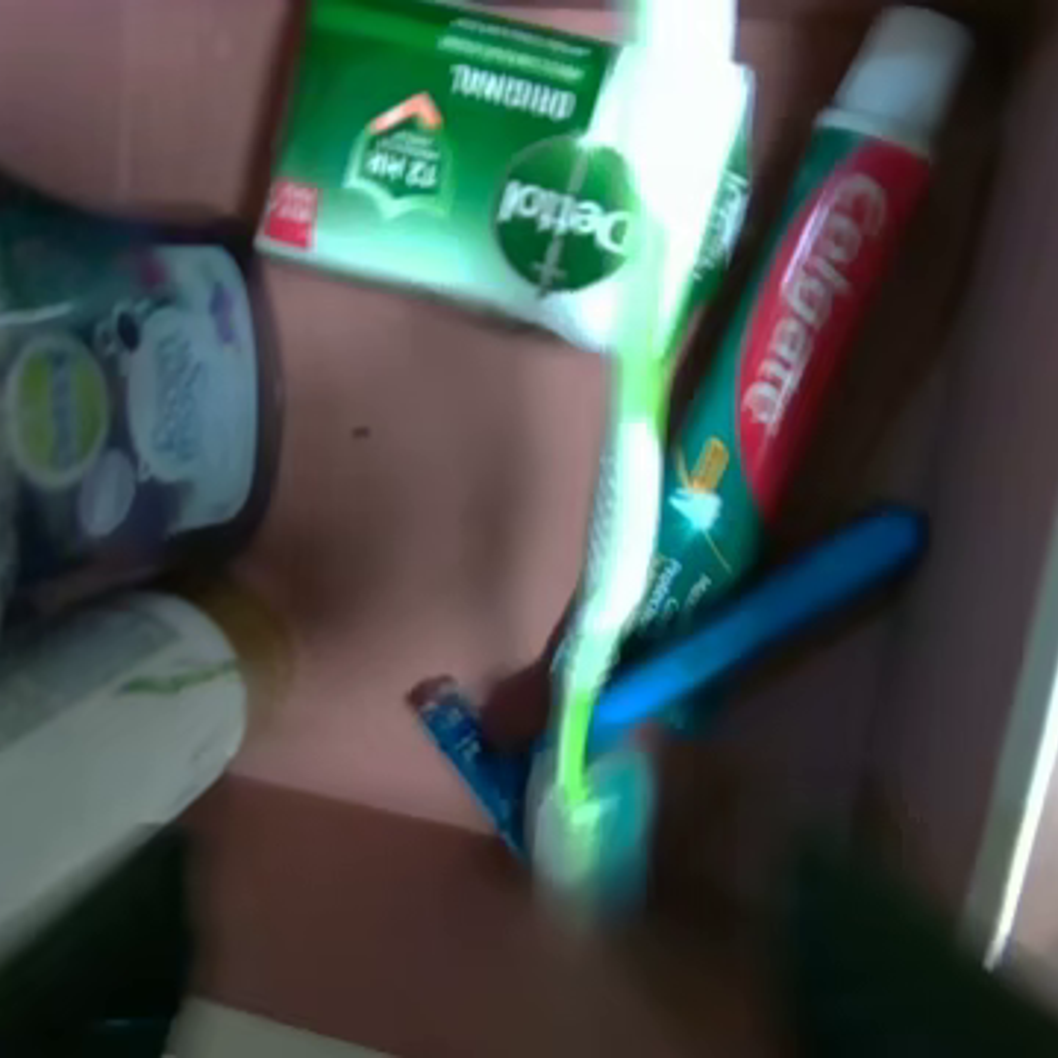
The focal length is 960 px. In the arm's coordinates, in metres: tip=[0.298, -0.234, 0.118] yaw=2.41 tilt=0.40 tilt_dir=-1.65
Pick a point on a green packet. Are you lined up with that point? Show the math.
Green packet: at (454, 186)
Spot straight below the gripper: (588, 628)
Gap right in the image ≈ -0.027 m
Gap up in the image ≈ 0.086 m
Image right, in the arm's axes = (cos(yaw), sin(yaw)) = (cos(2.41), sin(2.41)) = (-0.744, 0.668)
Image up, in the arm's axes = (-sin(yaw), cos(yaw)) = (-0.668, -0.744)
Move = gap right * image right + gap up * image up = -0.027 * (-0.744, 0.668) + 0.086 * (-0.668, -0.744) = (-0.037, -0.082) m
Goal = tip + move = (0.298, -0.234) + (-0.037, -0.082) = (0.261, -0.316) m
Length of the move = sqrt((-0.037)^2 + (-0.082)^2) = 0.090 m
Lined up (within 0.02 m)? 0.090 >= 0.02, so no
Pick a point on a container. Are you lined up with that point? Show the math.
Container: at (395, 953)
Spot straight below the gripper: (588, 628)
Gap right in the image ≈ -0.032 m
Gap up in the image ≈ -0.063 m
Image right, in the arm's axes = (cos(yaw), sin(yaw)) = (cos(2.41), sin(2.41)) = (-0.744, 0.668)
Image up, in the arm's axes = (-sin(yaw), cos(yaw)) = (-0.668, -0.744)
Move = gap right * image right + gap up * image up = -0.032 * (-0.744, 0.668) + (-0.063) * (-0.668, -0.744) = (0.066, 0.025) m
Goal = tip + move = (0.298, -0.234) + (0.066, 0.025) = (0.364, -0.209) m
Length of the move = sqrt(0.066^2 + 0.025^2) = 0.071 m
Lined up (within 0.02 m)? 0.071 >= 0.02, so no
